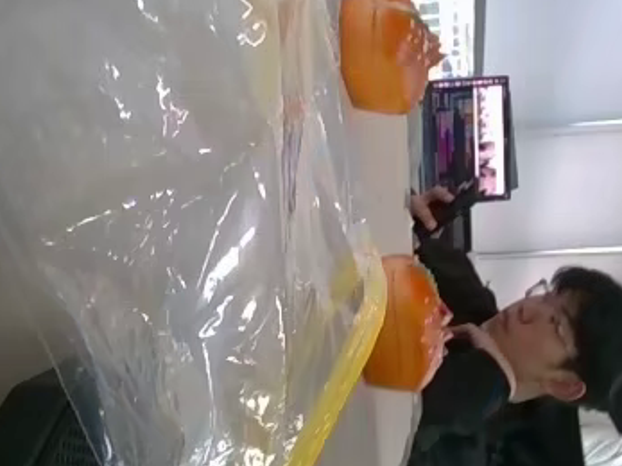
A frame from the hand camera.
Prompt: Along the viewing direction, how far away is the spot at pixel (409,8)? Use cm.
Response: around 35.3 cm

Prompt: Estimate the distance between the camera and the spot at pixel (13,443). Use cm.
Response: around 7.0 cm

Prompt: Checking: how far is the spot at pixel (113,407) from my camera right now? Use cm.
Response: around 8.4 cm

Prompt: From the camera's point of view, is the spot at pixel (49,373) or the spot at pixel (370,6) farther away?
Response: the spot at pixel (370,6)

Prompt: Find the real distance, not the image one, between the spot at pixel (370,6) and the spot at pixel (13,443). Use cm.
Response: around 31.1 cm

Prompt: Compute the depth of the spot at pixel (76,465) in camera coordinates. Use cm.
Response: around 7.4 cm

